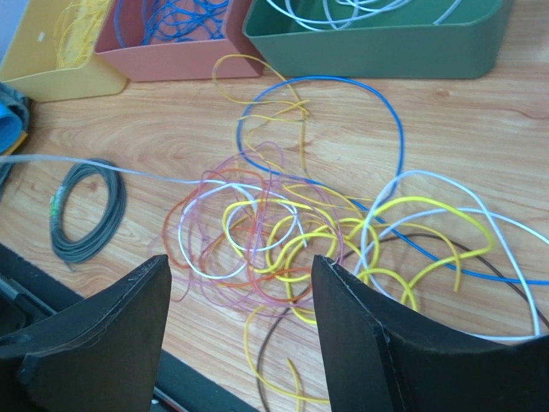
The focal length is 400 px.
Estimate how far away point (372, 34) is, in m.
0.263
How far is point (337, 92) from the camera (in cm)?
33.0
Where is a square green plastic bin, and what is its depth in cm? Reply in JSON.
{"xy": [391, 45], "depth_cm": 26.7}
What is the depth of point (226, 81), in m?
0.401
